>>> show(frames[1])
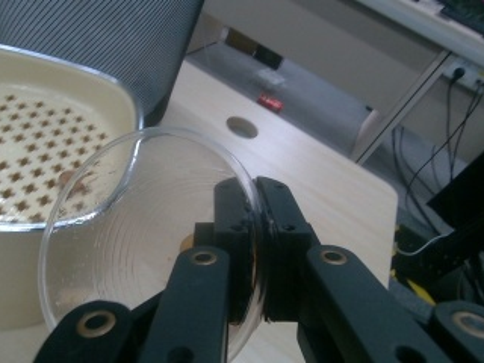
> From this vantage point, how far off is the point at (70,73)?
0.7 feet
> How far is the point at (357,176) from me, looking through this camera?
1.7 feet
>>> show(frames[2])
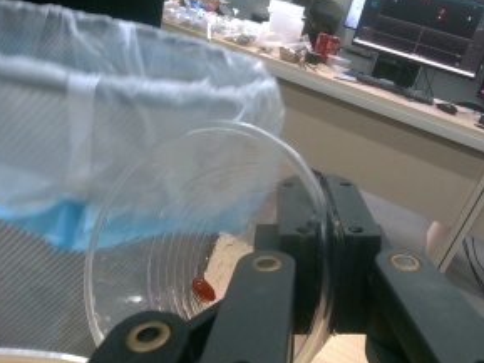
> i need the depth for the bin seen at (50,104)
0.5 feet
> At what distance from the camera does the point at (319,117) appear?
5.0 feet
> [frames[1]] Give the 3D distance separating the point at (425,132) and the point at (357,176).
4.0 feet
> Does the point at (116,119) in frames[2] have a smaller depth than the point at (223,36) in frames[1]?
yep
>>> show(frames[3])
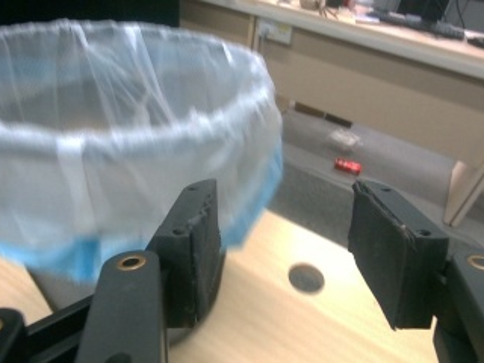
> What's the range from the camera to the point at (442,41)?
4.2 feet
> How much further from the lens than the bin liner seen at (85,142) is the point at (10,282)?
0.8 feet
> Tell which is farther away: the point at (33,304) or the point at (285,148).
the point at (285,148)
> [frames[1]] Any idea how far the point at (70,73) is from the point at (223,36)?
7.1 feet
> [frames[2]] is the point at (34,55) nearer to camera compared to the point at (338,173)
yep
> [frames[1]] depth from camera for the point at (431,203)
5.0 feet
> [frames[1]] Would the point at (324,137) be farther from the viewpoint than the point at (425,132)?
yep
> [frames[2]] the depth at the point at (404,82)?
5.6 feet
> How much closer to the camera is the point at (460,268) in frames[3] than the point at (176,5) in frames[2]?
5.6 feet
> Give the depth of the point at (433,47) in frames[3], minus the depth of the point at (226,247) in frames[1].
3.6 feet
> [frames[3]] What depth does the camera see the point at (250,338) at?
1.2 feet
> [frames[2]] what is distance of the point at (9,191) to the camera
0.6 feet
